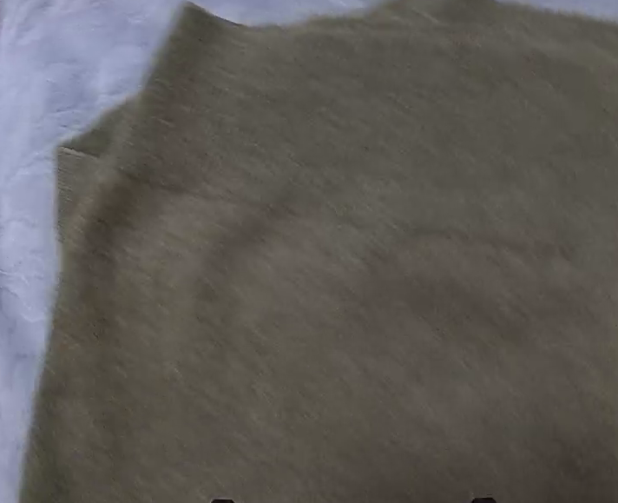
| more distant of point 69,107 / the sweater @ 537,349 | Point 69,107 |
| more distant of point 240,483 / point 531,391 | Point 240,483 |
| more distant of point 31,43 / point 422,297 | Point 31,43 |
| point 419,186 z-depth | 6.4 inches |
